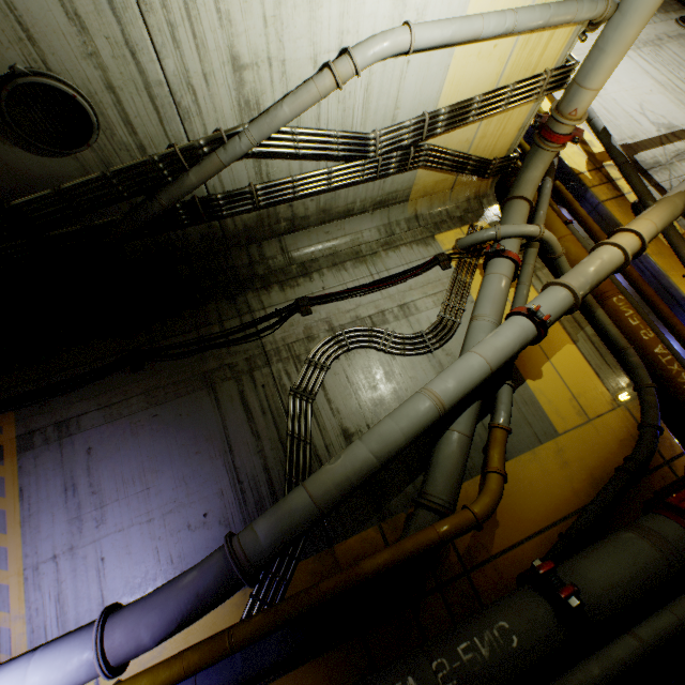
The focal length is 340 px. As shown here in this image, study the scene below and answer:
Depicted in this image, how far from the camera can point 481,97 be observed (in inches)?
211

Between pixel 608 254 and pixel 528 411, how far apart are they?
300cm

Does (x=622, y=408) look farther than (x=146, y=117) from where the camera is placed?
Yes

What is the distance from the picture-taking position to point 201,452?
17.4 ft

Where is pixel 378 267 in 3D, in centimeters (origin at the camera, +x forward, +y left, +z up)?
(691, -72, 152)

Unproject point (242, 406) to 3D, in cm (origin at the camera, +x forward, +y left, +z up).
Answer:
(563, 164, -105)

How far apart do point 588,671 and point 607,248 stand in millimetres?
5884

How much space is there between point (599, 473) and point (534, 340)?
2.46m

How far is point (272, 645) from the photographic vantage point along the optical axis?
12.7 feet

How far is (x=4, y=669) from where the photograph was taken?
11.0ft

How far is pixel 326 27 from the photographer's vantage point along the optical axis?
3.87m

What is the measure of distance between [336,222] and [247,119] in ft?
8.76

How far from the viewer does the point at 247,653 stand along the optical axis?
3.83 meters

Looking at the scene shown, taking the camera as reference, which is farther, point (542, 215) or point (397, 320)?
point (542, 215)

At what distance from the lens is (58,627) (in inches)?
172

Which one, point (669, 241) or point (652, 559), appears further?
point (669, 241)

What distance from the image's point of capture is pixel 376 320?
21.1 feet

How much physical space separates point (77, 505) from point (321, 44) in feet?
22.6

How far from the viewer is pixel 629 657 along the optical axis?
10.6 feet

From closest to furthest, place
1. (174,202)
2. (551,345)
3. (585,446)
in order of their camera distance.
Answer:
(174,202), (585,446), (551,345)

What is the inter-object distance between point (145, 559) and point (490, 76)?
868 centimetres

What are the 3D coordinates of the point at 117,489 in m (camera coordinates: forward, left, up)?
(5.03, 3.31, -2.16)

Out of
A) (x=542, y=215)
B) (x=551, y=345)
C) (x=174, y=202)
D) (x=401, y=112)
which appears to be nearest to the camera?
(x=174, y=202)
